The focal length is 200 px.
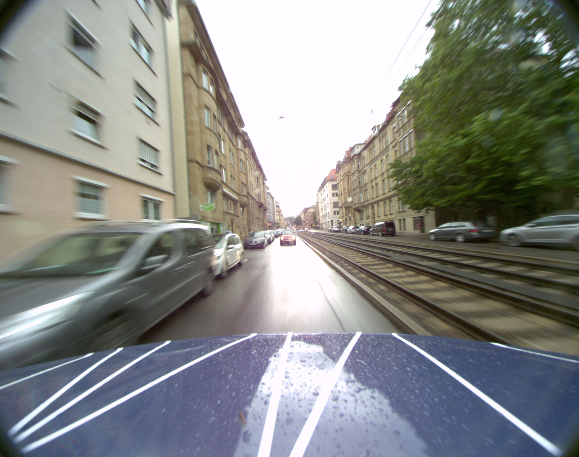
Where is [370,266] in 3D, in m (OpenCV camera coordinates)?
(3.12, 1.40, 8.00)

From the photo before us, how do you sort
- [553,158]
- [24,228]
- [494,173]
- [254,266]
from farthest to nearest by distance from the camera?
1. [494,173]
2. [553,158]
3. [254,266]
4. [24,228]

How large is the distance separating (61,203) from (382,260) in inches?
442

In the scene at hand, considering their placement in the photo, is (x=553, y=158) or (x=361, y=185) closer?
(x=553, y=158)

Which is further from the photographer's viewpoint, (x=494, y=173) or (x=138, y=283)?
(x=494, y=173)

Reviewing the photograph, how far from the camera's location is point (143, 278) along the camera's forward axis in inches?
110

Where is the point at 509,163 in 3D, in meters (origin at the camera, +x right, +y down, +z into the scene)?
(14.53, -4.44, 13.49)

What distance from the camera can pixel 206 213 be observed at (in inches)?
663

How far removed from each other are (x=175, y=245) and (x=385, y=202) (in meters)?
36.2

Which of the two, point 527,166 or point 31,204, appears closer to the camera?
point 31,204

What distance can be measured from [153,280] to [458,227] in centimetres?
1735

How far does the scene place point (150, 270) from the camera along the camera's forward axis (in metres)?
2.84

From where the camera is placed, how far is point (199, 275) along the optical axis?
4.45 meters

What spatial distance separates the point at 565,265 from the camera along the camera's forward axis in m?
5.72

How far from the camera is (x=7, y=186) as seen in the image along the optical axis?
4.98 metres

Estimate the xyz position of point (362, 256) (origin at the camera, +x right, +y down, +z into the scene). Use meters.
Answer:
(3.62, 1.30, 10.18)

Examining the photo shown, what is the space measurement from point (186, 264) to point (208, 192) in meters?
15.3

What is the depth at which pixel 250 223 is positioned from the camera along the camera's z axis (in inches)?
1423

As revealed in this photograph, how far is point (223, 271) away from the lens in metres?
6.61

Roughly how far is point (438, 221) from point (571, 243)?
49.0 ft

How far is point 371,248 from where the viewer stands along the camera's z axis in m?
13.0

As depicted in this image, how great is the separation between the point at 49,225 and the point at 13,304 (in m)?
5.76

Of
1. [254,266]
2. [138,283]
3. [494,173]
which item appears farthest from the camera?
[494,173]
